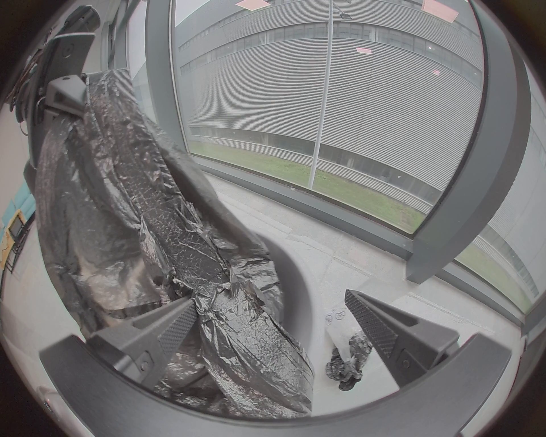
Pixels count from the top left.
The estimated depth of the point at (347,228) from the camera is 485 millimeters.
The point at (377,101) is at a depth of 282 millimeters.
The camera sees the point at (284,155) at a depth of 566 millimeters.
